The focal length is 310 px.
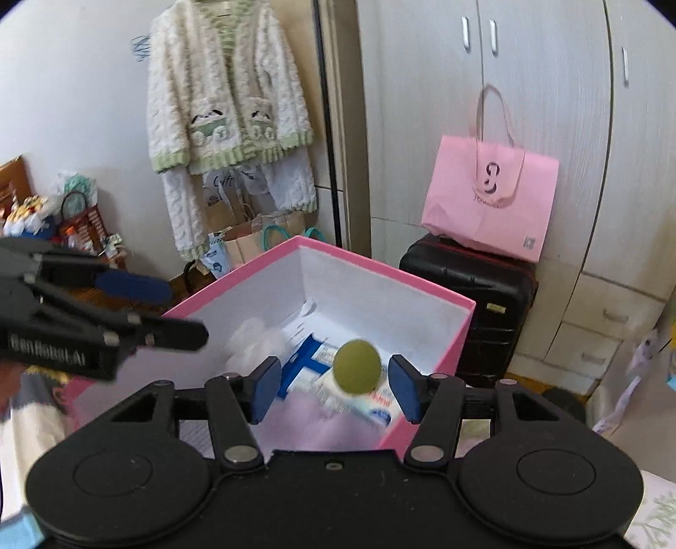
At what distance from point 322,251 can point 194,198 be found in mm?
809

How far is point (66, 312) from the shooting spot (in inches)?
3.87

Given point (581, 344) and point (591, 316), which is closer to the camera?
point (591, 316)

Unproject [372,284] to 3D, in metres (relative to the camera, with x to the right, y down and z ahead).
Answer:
(0.037, -0.008, 0.300)

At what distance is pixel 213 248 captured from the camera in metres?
1.27

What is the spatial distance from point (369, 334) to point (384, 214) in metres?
0.73

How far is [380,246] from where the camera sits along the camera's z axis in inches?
42.29

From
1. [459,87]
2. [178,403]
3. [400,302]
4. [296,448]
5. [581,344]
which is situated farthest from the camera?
[581,344]

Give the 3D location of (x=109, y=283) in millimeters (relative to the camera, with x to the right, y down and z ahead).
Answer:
(-149, -6, 172)

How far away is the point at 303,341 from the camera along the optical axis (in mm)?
359

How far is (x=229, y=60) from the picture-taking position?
2.492 feet

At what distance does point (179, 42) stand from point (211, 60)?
0.402ft

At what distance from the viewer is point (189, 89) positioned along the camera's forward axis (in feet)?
2.36

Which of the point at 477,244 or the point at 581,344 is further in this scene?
the point at 581,344

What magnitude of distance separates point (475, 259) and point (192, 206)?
0.87 metres

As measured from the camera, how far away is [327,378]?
0.27m

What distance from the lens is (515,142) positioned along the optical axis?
0.64 meters

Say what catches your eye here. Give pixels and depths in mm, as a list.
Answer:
- lilac soft cloth (320, 427): 237 mm
- knitted cardigan (223, 110): 801 mm
- blurred green ball (357, 366): 239 mm
- pink box (380, 265): 283 mm
